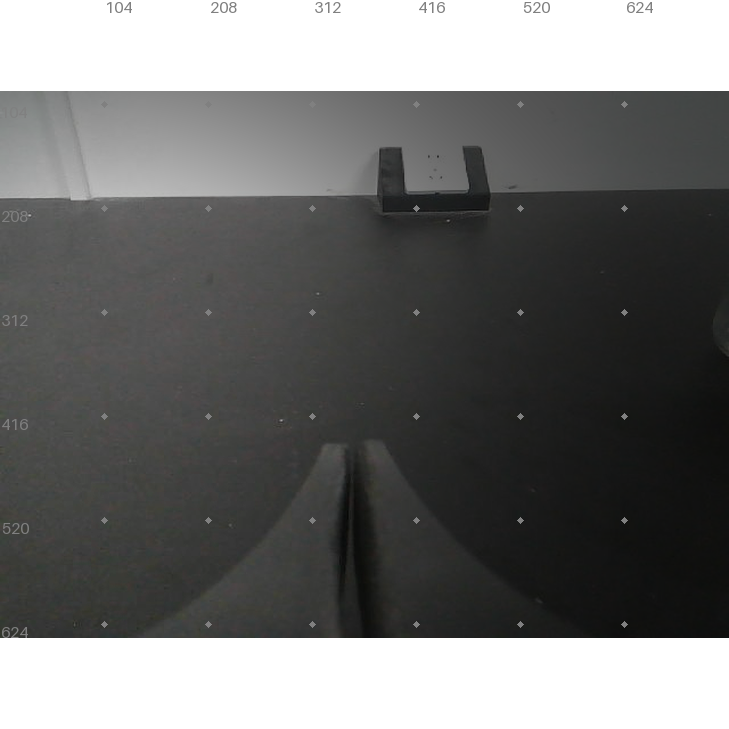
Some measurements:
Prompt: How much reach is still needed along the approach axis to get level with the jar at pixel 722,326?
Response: 29.3 centimetres

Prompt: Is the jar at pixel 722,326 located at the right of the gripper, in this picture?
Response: Yes

